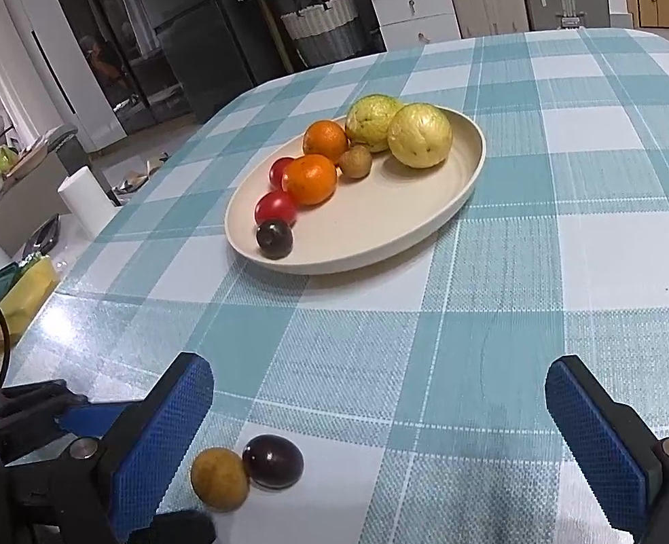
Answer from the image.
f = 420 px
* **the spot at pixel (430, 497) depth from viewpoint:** 154 mm
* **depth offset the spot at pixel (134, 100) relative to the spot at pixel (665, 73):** 2529 mm
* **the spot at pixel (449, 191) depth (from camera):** 283 mm
